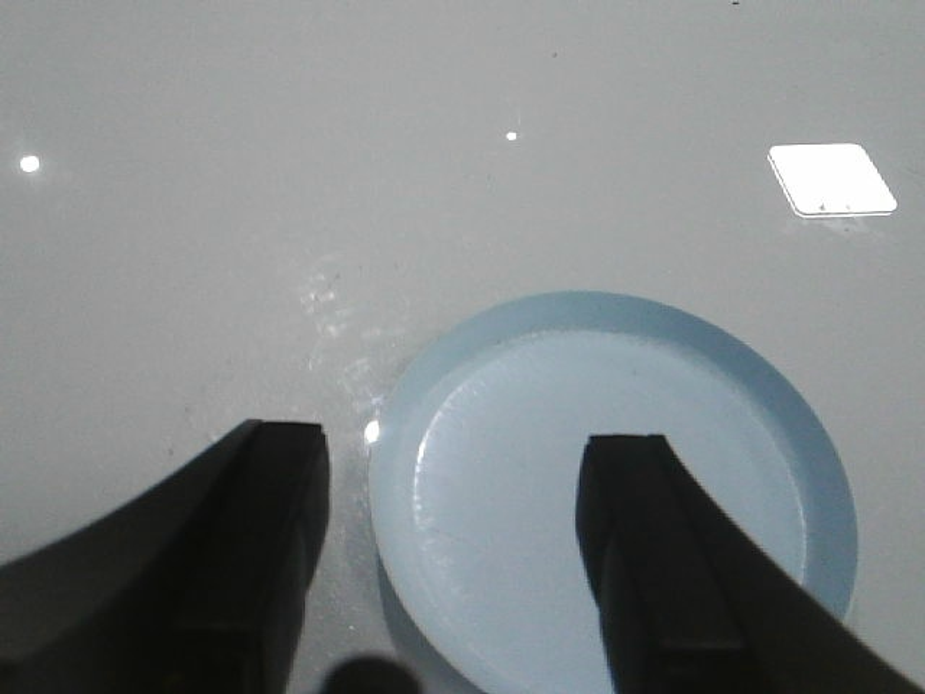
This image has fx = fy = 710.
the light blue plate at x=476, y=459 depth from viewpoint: 30.0 centimeters
